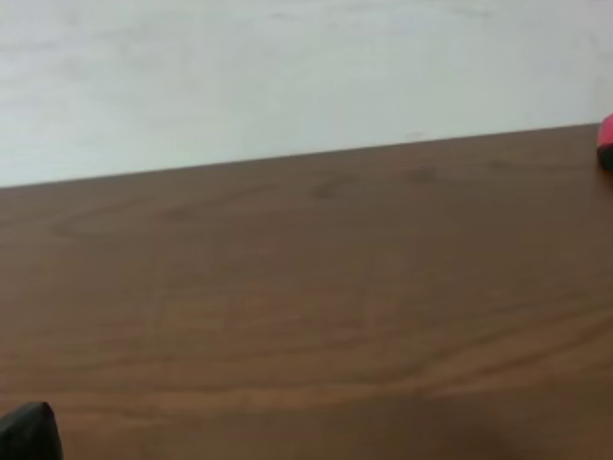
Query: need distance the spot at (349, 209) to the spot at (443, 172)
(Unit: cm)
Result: 10 centimeters
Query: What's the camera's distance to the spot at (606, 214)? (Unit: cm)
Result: 44 centimeters
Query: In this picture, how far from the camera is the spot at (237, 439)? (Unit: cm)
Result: 31 centimeters
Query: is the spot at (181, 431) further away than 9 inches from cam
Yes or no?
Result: Yes
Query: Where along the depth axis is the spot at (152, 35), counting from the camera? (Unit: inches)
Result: 21 inches
